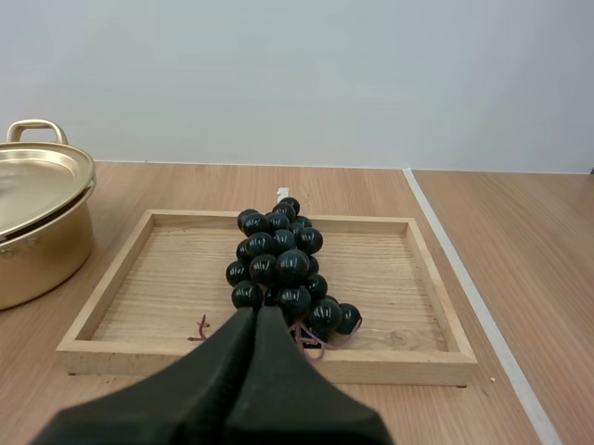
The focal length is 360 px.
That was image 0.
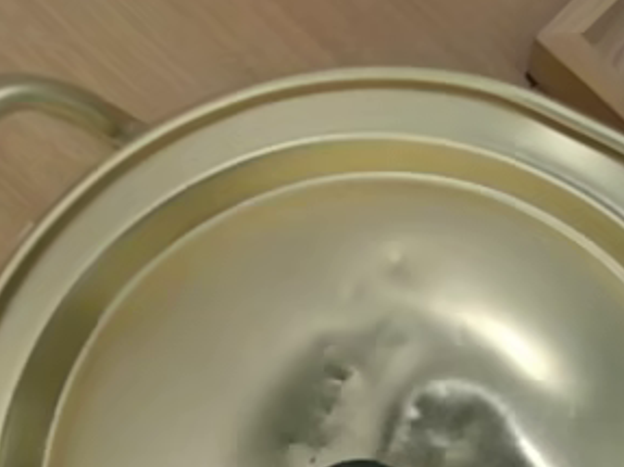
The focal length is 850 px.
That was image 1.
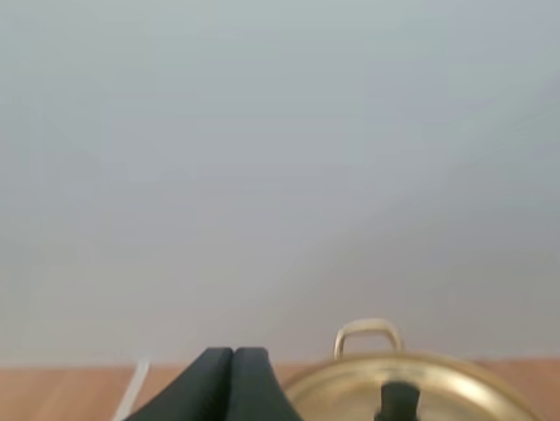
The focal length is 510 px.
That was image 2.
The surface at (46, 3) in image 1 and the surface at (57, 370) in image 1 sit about 14cm from each other.
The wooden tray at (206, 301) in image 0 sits 28cm from the camera.
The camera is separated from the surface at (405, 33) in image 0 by 39cm.
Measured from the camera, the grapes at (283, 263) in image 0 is 23cm away.
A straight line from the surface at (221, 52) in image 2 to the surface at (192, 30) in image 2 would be 3cm long.
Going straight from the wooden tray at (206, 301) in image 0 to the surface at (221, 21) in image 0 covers 30cm.
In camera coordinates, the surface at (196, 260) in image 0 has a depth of 31cm.
